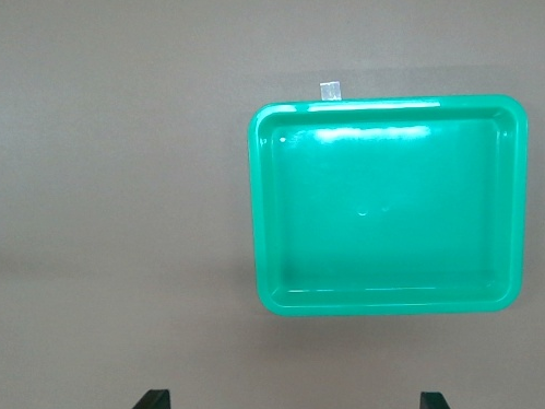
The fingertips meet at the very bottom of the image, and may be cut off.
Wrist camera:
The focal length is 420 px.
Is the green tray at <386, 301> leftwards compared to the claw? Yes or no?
No
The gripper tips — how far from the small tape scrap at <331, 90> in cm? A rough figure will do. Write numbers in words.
Forty-three centimetres
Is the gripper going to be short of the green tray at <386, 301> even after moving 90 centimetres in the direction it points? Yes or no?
No
